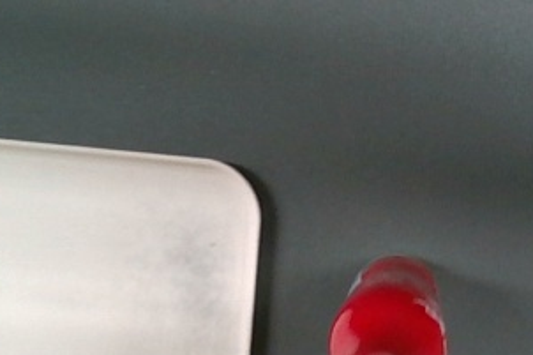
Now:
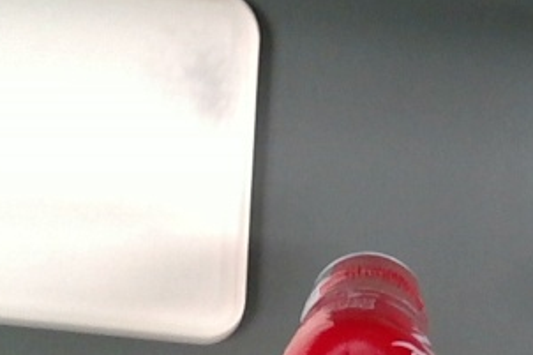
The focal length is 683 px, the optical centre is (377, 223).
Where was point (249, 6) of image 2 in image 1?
[248, 180]
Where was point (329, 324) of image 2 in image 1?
moved
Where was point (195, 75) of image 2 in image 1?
[178, 260]
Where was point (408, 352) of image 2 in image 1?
moved
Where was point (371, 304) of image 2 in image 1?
moved
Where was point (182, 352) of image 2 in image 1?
out of view
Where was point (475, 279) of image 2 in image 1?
out of view
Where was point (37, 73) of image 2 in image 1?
out of view
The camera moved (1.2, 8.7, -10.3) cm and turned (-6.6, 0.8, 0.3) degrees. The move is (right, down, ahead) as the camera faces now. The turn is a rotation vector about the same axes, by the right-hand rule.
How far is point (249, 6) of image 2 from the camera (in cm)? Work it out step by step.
Same point in image 1: (248, 180)
Lens distortion: small
Corrected for the turn = (248, 180) rotated by (6.6, -0.8, -0.3) degrees = (236, 101)
Disparity in y = 101 − 6 = 95 px
Pixels from centre = 101 − 223 = -122 px
Depth = (focal length × move down − pixels from centre × move ahead) / disparity = (683 × 8.7 − (-122) × (-10.3)) / 95 = (5942.1 − 1256.6) / 95 = 4685.5 / 95 = 49.3 cm
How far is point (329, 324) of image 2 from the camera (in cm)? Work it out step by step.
Same point in image 1: it moved, so can't triangulate
Estimated depth ≈ 19.3 cm
